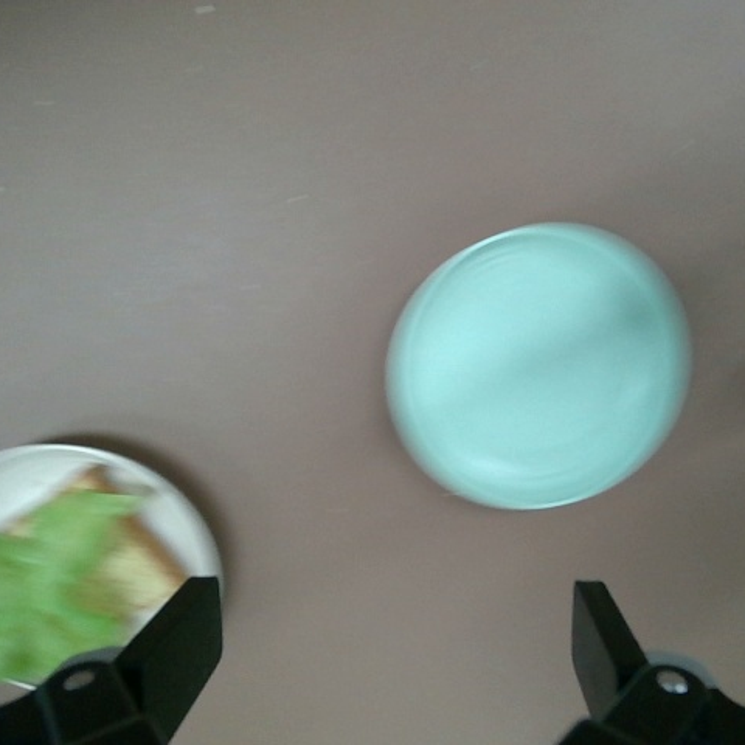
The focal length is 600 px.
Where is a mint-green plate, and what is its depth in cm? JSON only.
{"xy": [540, 353], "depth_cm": 43.3}
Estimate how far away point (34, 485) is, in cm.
42.6
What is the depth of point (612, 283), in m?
0.418
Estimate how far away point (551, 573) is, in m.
0.483
